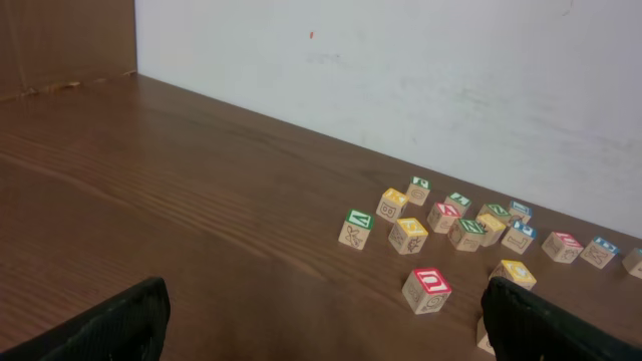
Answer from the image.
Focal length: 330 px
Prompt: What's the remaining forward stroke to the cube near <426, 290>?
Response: 0.154 m

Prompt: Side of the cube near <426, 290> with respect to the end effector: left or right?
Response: right

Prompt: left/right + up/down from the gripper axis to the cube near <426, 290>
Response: 0.095 m to the right; 0.150 m down

